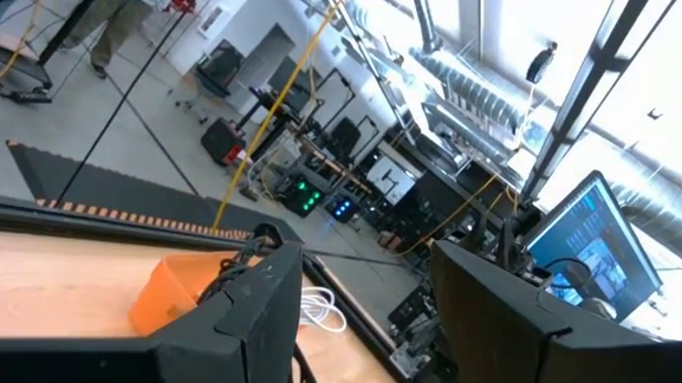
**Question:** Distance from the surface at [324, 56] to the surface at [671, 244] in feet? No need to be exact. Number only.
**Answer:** 13

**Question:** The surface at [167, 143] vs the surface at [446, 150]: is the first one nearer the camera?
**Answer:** yes

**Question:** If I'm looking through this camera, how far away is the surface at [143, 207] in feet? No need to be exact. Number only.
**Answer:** 7

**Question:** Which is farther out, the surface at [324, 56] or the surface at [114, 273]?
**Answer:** surface at [324, 56]

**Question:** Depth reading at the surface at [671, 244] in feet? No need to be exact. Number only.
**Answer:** 11

